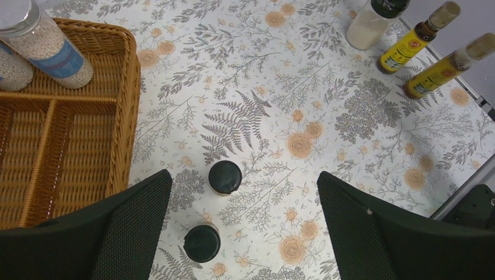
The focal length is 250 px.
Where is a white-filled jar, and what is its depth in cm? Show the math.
Position in the image: (31, 33)
Edge pixels: (27, 59), (58, 28)
Apparent size = √((58 - 27)² + (59 - 28)²) = 44 px
Real size ≈ 5.5 cm
Distance = focal length · real size / apparent size = 250 · 5.5 / 44 = 31.2 cm
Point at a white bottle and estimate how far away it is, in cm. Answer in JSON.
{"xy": [379, 14], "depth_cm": 42.8}
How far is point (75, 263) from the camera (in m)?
0.065
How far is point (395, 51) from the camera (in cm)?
45.3
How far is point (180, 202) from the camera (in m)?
0.392
